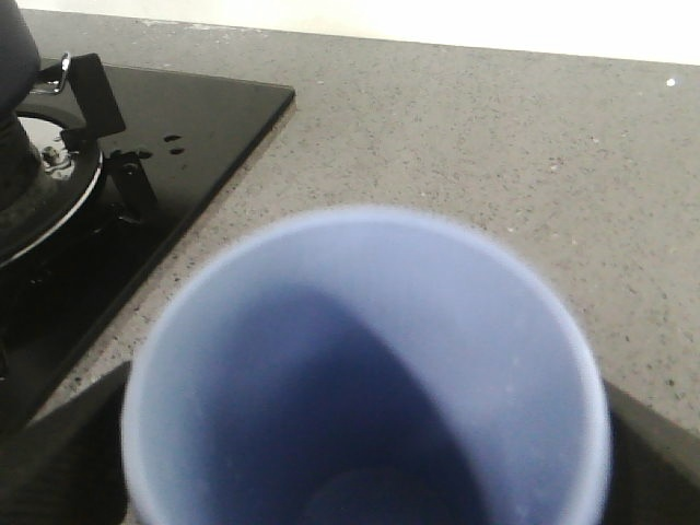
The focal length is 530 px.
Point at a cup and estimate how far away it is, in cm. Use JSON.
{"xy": [372, 362], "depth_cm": 13.8}
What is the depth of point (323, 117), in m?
0.37
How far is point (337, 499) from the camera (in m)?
0.15
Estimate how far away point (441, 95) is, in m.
0.38
